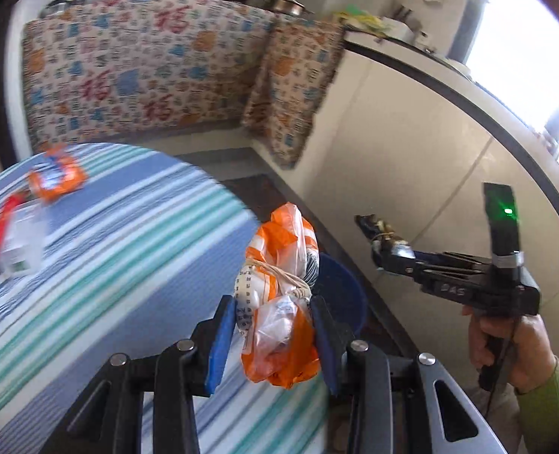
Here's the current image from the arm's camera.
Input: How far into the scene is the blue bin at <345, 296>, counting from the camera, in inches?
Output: 22.3 in.
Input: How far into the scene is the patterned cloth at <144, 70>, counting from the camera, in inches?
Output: 22.2 in.
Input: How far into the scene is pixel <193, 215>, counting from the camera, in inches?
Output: 10.6 in.
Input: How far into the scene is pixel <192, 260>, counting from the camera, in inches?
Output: 8.9 in.
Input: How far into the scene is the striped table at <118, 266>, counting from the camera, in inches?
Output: 7.5 in.
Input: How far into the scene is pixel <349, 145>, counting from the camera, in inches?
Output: 27.7 in.
